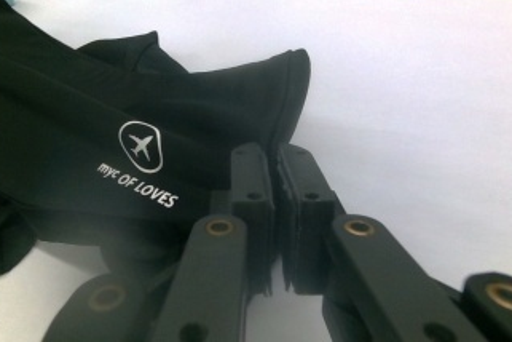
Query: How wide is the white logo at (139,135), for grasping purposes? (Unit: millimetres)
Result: Roughly 18 mm.
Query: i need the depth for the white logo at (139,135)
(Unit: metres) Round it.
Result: I'd estimate 0.16 m.
